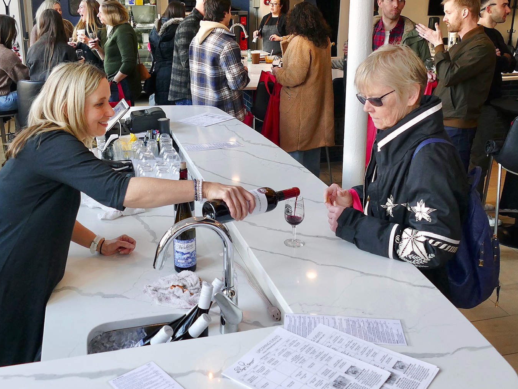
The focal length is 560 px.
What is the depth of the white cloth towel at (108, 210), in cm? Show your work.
Edges: (81, 195), (145, 211)
Real span ≈ 29.7 cm
Span in the image = √((145 − 81)² + (211 − 195)²) = 66 px
Depth = focal length × real span ÷ span in the image = 560 × 29.7 ÷ 66 = 252.0 cm
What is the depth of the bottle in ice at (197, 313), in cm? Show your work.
Edges: (207, 282), (175, 340)
Real span ≈ 18.8 cm
Span in the image = √((207 − 175)² + (340 − 282)²) = 66 px
Depth = focal length × real span ÷ span in the image = 560 × 18.8 ÷ 66 = 159.5 cm
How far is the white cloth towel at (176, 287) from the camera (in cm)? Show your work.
Edges: (143, 289), (201, 289)
Real span ≈ 18.9 cm
Span in the image = 201 − 143 = 58 px
Depth = focal length × real span ÷ span in the image = 560 × 18.9 ÷ 58 = 182.5 cm
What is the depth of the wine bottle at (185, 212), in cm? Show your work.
Edges: (185, 162), (185, 270)
Real span ≈ 38.5 cm
Span in the image = 270 − 162 = 108 px
Depth = focal length × real span ÷ span in the image = 560 × 38.5 ÷ 108 = 199.6 cm
